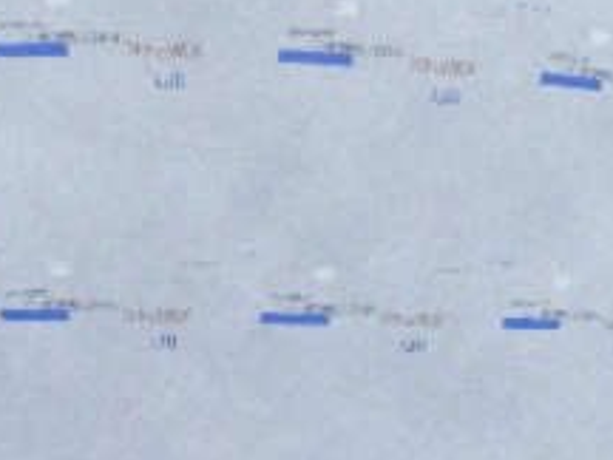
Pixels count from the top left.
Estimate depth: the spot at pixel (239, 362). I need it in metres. approximately 0.180 metres
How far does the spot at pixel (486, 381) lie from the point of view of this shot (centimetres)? approximately 19.2 centimetres
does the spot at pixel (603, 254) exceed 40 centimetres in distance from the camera no
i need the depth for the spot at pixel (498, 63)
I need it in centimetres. approximately 17.0 centimetres
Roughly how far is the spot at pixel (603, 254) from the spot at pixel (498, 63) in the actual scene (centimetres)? approximately 4.9 centimetres
